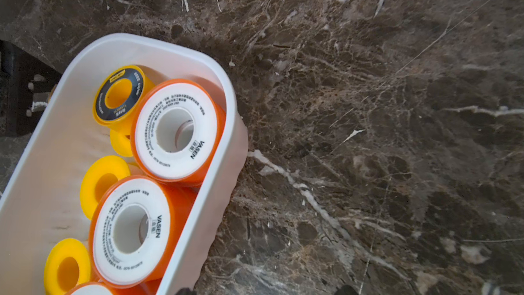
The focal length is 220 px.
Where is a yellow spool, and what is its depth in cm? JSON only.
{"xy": [126, 84], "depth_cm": 18.8}
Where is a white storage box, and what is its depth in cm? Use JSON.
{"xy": [41, 217], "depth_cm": 19.0}
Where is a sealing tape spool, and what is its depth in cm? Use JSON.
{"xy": [177, 129], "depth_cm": 16.6}
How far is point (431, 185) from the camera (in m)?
0.158
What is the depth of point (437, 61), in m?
0.172
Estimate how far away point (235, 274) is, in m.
0.180
